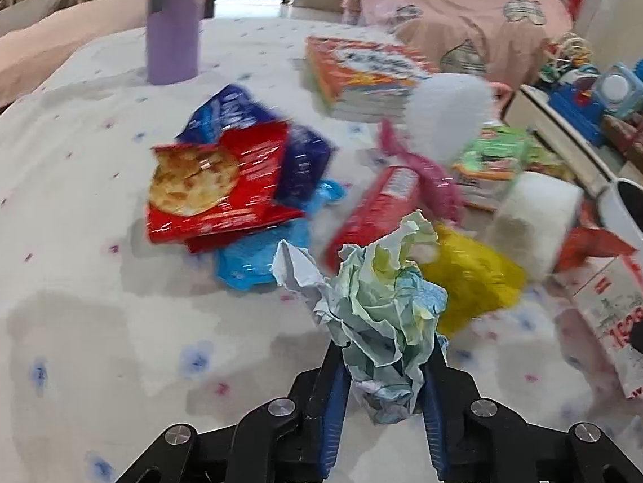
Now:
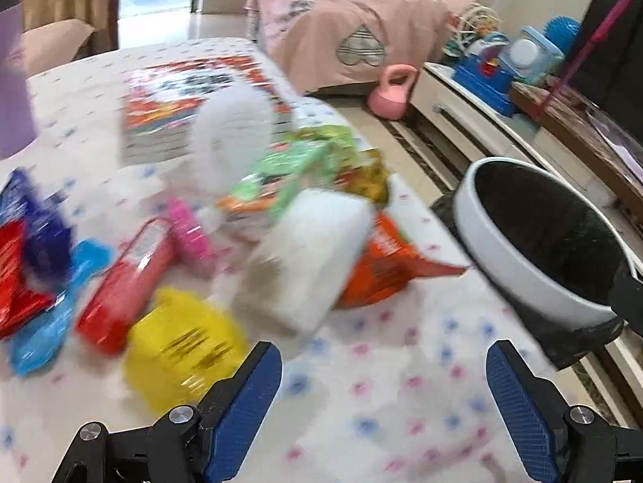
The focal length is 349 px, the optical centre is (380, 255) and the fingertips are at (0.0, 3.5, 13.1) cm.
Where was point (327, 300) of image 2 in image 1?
[554, 258]
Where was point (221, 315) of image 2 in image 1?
[494, 252]
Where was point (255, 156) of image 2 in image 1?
[467, 137]
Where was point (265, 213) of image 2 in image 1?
[502, 182]
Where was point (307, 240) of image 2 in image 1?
[544, 209]
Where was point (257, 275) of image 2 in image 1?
[505, 229]
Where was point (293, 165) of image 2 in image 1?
[506, 151]
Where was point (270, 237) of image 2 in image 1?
[510, 202]
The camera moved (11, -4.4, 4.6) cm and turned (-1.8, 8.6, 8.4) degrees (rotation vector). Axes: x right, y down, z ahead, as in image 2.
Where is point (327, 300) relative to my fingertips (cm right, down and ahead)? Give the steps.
In image 1: (554, 258)
Lens distortion: too large to triangulate
Depth ≈ 18.0 cm
Right of the camera = (x - centre x) · depth / focal length = (327 - 380) · 18.0 / 349 = -2.7 cm
Down from the camera = (y - centre y) · depth / focal length = (300 - 255) · 18.0 / 349 = 2.3 cm
From the fingertips = (right, down, depth) - fingertips = (-2.7, 2.3, 18.0) - (0.0, 3.5, 13.1) = (-2.7, -1.2, 4.9) cm
Between the fingers? no
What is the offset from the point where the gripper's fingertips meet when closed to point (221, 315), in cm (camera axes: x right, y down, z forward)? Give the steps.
In image 1: (494, 252)
Lens distortion: too large to triangulate
Depth ≈ 15.2 cm
Right of the camera ≈ -7.6 cm
Down from the camera ≈ 2.9 cm
From the fingertips = (right, down, depth) - fingertips = (-7.6, 2.9, 15.2) - (0.0, 3.5, 13.1) = (-7.6, -0.6, 2.1) cm
Between the fingers? no
